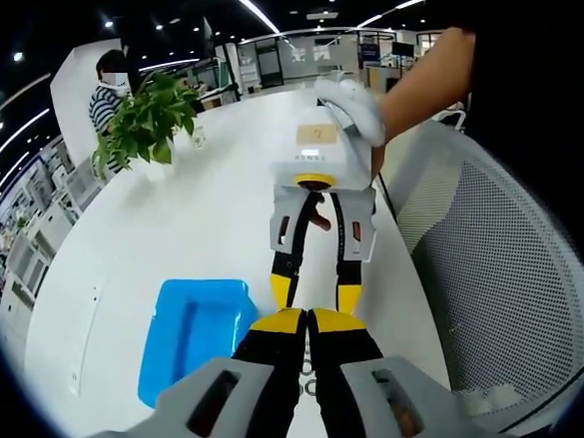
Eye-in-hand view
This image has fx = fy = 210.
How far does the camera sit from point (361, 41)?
Approximately 153.1 inches
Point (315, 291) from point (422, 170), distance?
Approximately 9.8 inches
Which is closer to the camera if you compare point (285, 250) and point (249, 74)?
Point (285, 250)
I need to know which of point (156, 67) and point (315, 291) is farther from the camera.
Point (156, 67)
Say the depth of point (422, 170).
Approximately 11.2 inches
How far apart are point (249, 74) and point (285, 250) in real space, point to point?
Approximately 259.0 inches
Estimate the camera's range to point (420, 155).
Approximately 11.0 inches
